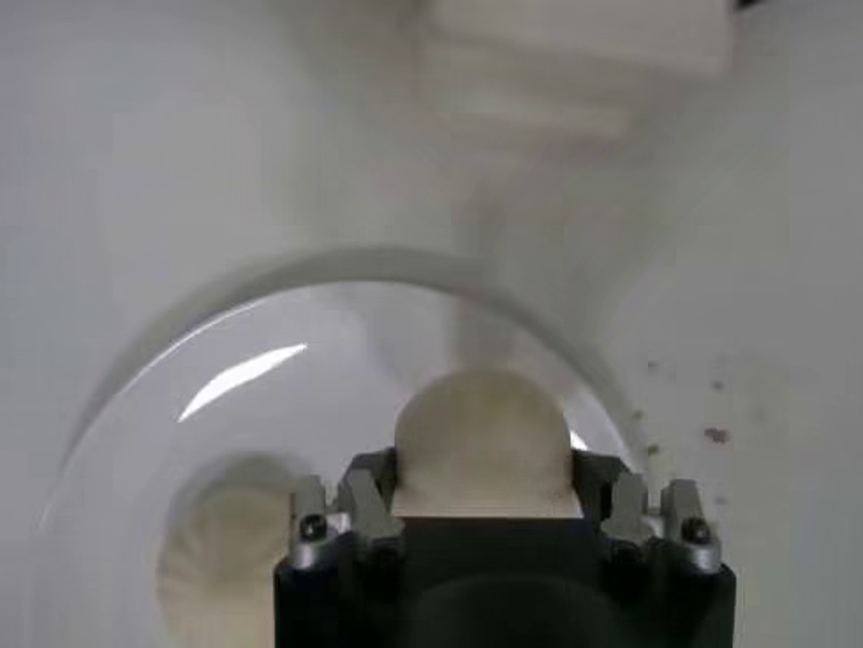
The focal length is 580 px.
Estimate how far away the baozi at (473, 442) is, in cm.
22.7
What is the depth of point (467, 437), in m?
0.217
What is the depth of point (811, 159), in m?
0.374
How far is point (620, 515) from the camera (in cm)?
16.4
